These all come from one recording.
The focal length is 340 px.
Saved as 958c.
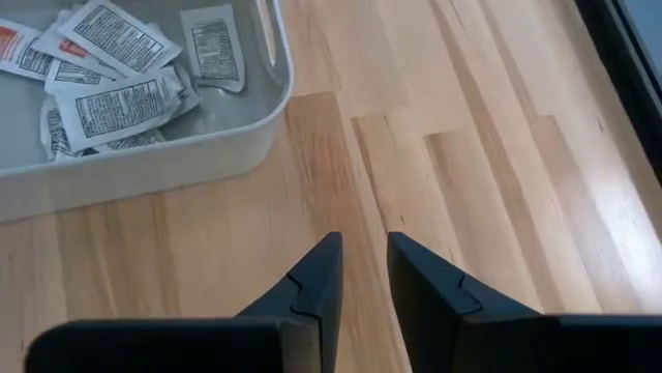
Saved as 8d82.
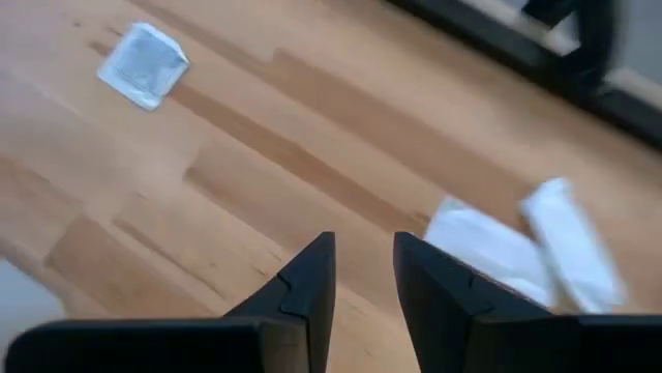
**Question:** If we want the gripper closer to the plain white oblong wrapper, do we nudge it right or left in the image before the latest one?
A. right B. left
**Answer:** B. left

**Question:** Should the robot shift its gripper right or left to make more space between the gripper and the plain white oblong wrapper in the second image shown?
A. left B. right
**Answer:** A. left

